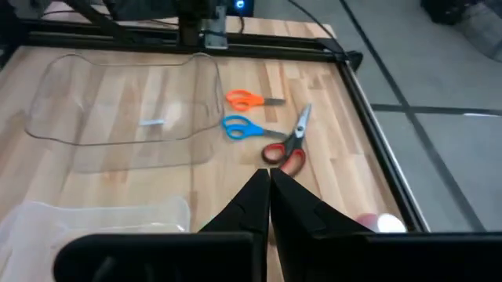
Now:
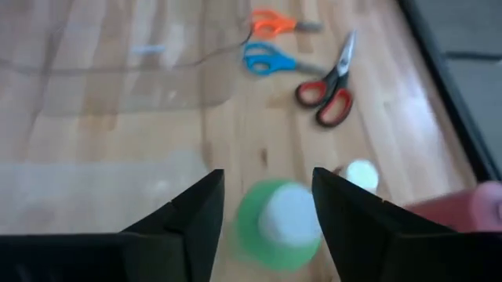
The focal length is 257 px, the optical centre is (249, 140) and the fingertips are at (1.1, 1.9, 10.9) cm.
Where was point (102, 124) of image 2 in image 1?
[117, 178]
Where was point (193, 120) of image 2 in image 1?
[184, 174]
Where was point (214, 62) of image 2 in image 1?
[200, 134]
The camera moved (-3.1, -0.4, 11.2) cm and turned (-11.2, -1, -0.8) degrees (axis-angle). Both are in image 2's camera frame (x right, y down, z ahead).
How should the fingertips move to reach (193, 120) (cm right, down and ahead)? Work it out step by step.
In image 1: (184, 174)
Lens distortion: small
Corrected for the turn = (184, 174) rotated by (11.2, 1, 0.8) degrees = (189, 123)
Disparity in x = 189 − 193 = -4 px, too small to triangulate
Estimated depth ≈ 31.3 cm
Right of the camera = (x − centre x) × depth ÷ focal length = (193 − 249) × 31.3 ÷ 257 = -6.8 cm
Down from the camera = (y − centre y) × depth ÷ focal length = (120 − 140) × 31.3 ÷ 257 = -2.4 cm
From the fingertips = (right, down, depth) − fingertips = (-6.8, -2.4, 31.3) − (1.1, 1.9, 10.9) = (-7.9, -4.3, 20.4) cm
Would the fingertips close on that exact spot? no
